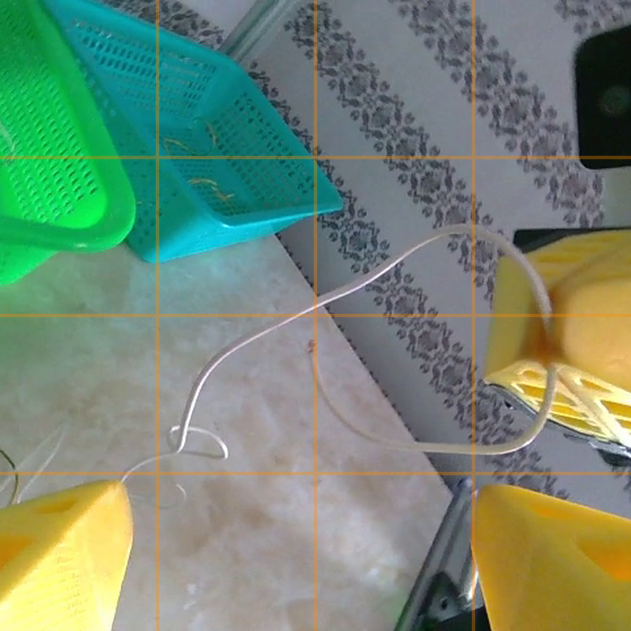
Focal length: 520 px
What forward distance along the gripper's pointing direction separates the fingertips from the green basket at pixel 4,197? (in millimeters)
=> 320
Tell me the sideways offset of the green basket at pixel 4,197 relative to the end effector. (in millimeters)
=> left 226
